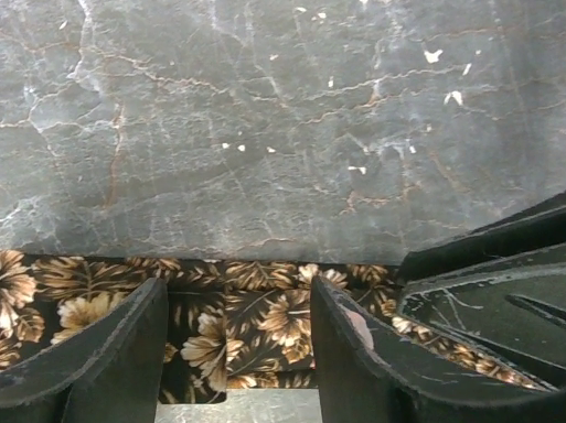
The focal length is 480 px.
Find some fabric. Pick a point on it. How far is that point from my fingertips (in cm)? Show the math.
Where the fingertips would meet: pixel (237, 290), depth: about 14.9 cm
Fabric: pixel (237, 345), depth: about 18.7 cm
Ahead = object depth - fingertip depth = 18.7 - 14.9 = 3.8 cm
Right of the fingertips: about 0.0 cm
Down from the fingertips: about 2.6 cm
Total distance = sqrt(ahead^2 + right^2 + down^2) = sqrt(3.8^2 + 0.0^2 + 2.6^2) = 4.6 cm
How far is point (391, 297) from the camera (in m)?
0.214
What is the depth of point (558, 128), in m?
0.272
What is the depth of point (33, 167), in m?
0.178
